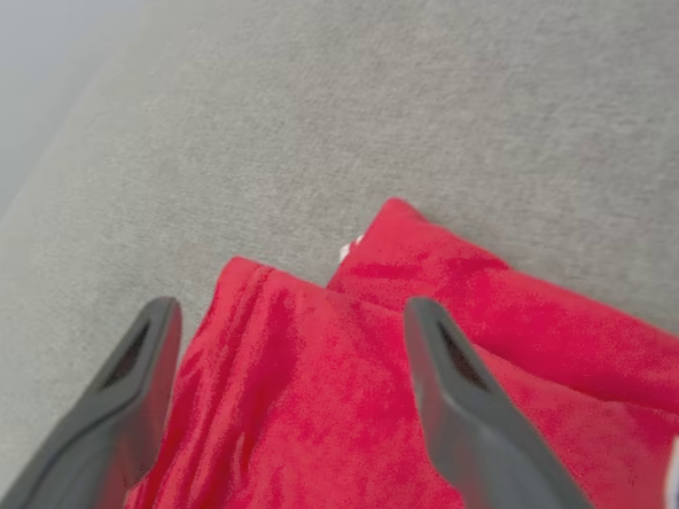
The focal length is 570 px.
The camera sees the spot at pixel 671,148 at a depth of 192 millimeters.
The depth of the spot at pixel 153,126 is 415 millimeters.
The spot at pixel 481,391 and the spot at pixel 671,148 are 151 millimeters apart.
